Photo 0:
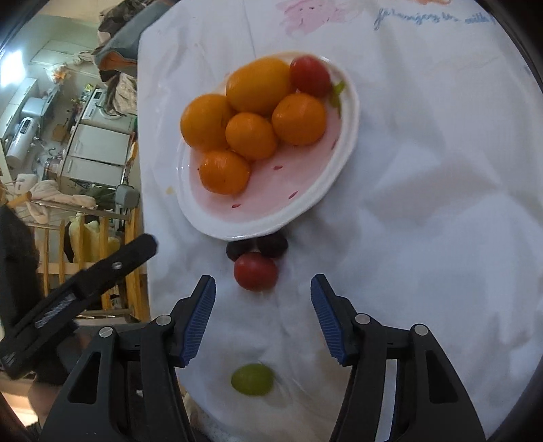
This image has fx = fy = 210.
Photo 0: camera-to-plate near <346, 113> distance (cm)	12.1
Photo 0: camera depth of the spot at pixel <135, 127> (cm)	205.0
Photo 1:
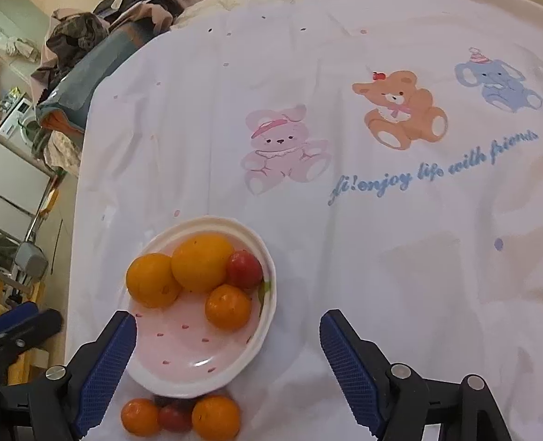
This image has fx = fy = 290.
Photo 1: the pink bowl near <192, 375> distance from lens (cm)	23.5
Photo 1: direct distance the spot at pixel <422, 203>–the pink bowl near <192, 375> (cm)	27.0
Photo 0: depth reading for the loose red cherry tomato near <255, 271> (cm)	15.2
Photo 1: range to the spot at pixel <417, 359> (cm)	17.9
